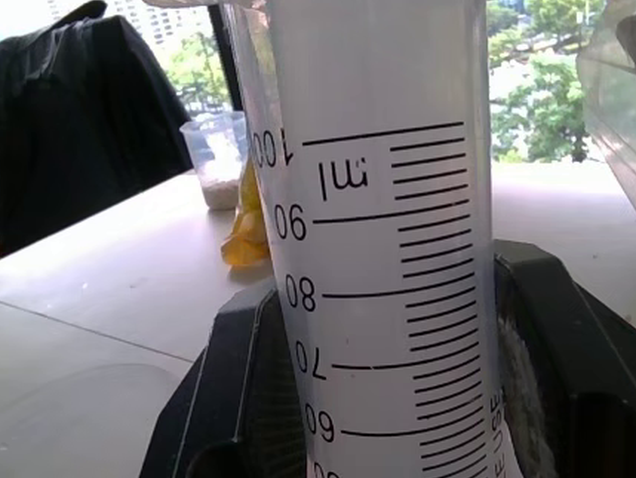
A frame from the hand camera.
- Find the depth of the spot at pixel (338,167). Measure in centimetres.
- Roughly 7 centimetres from the viewpoint.
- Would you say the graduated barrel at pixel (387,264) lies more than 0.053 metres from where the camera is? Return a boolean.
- True
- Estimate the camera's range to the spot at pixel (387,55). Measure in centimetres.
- That's 7 centimetres.
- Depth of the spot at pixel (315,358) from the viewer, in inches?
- I'd say 3 inches.
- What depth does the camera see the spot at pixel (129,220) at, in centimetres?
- I'd say 66 centimetres.
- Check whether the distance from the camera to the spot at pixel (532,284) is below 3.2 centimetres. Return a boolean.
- False
